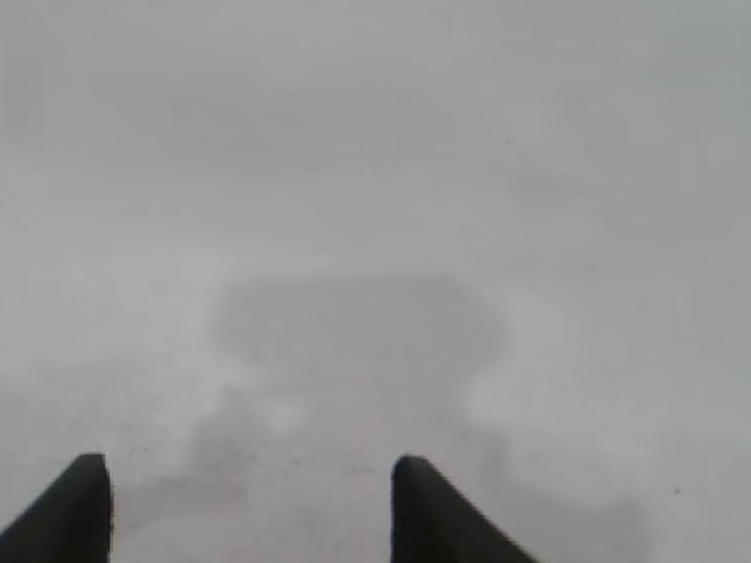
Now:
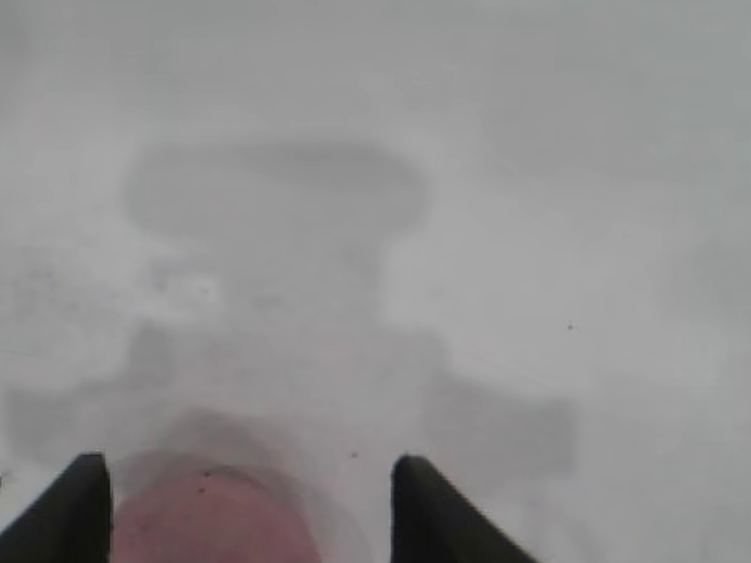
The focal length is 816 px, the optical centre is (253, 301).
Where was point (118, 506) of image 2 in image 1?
out of view
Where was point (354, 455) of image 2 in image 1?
out of view
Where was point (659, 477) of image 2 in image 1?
out of view
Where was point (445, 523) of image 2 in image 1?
on the gripper
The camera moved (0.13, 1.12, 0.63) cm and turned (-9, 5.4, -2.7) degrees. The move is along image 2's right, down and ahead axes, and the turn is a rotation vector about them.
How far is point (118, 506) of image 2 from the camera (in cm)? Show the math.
In image 1: out of view, so can't triangulate
Depth by eye: about 22.5 cm
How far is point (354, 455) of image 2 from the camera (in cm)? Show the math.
In image 1: out of view, so can't triangulate
Depth by eye: about 22.3 cm
